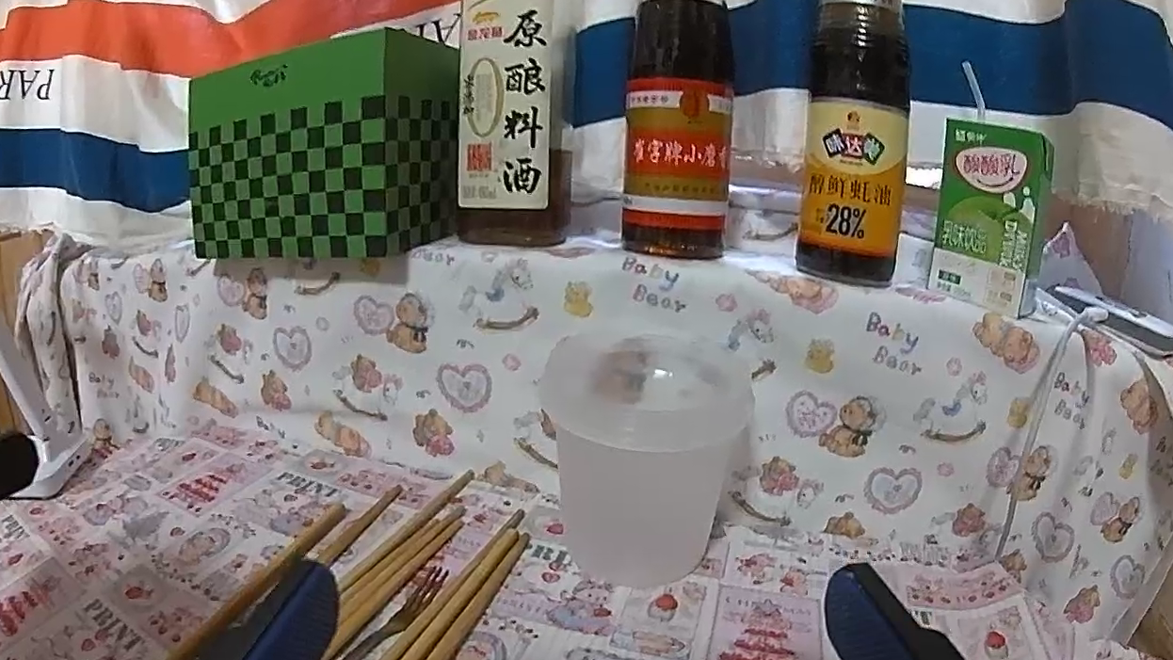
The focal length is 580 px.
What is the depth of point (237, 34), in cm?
33.5
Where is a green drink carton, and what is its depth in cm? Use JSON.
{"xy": [998, 172], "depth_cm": 24.1}
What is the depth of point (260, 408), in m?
0.390
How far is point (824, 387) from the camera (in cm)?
29.0
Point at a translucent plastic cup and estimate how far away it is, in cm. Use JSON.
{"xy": [647, 414], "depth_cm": 22.4}
